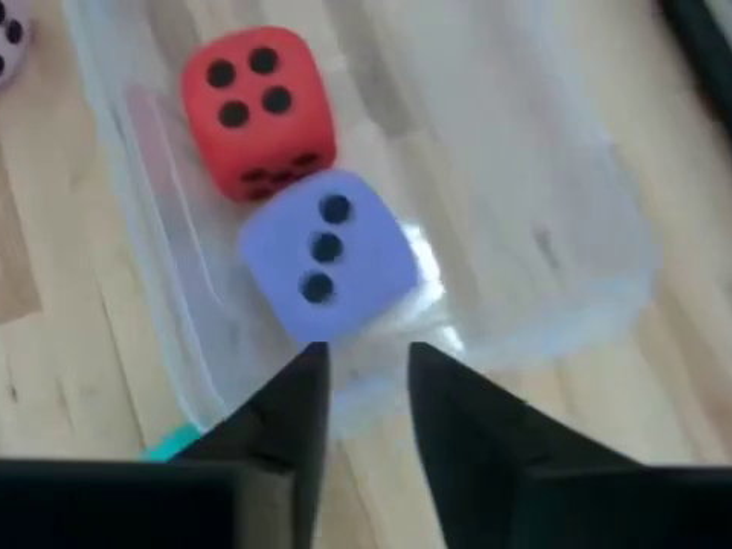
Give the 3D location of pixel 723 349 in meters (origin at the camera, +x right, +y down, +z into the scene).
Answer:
(0.233, 0.050, 0.345)

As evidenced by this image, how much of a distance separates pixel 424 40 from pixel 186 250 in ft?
0.76

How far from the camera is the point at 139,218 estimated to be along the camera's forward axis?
340 millimetres

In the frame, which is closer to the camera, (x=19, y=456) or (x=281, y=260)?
(x=281, y=260)

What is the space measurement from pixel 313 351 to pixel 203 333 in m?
0.25

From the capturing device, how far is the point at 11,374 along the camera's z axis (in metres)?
0.32

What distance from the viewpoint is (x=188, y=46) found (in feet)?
1.19

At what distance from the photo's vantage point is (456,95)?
1.204 feet

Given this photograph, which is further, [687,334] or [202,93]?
[687,334]

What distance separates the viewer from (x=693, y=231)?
35.8 cm

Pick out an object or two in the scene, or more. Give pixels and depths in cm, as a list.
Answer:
- red die (249, 105): 26.8 cm
- lavender die (328, 253): 25.9 cm

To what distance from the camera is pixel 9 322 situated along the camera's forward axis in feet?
1.06

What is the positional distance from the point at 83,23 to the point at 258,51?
19.3 centimetres

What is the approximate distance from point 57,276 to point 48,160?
87 mm

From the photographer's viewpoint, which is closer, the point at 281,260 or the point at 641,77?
the point at 281,260

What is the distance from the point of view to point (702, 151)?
367mm

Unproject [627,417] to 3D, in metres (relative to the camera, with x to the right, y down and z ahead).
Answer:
(0.168, 0.092, 0.335)

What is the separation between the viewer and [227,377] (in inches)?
12.84
